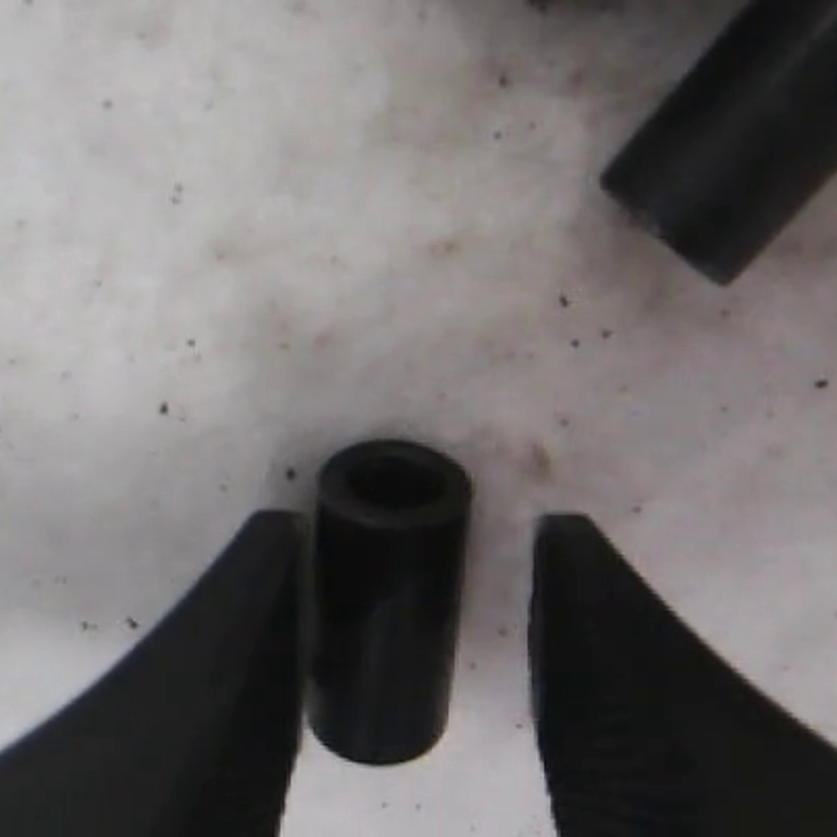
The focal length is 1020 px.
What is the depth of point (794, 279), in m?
0.121
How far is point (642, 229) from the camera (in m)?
0.116
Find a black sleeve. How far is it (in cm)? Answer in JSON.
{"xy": [389, 599], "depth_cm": 11.0}
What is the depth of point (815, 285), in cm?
12.2
